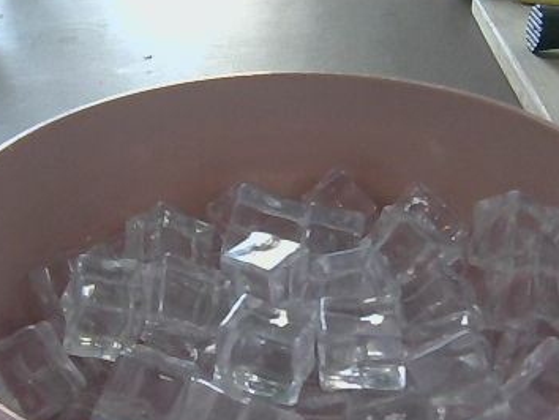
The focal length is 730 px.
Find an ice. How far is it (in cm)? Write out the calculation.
Pixel: (22, 370)
Endpoints: (6, 339), (54, 415)
Size in pixels = sqrt((54 - 6)**2 + (415 - 339)**2) = 90 px
True size ~ 2.5 cm
Distance = focal length * true size / size in pixels = 730 * 2.5 / 90 = 20.3 cm
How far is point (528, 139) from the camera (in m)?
0.261
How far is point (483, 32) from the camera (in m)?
0.608
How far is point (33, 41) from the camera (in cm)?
61.4
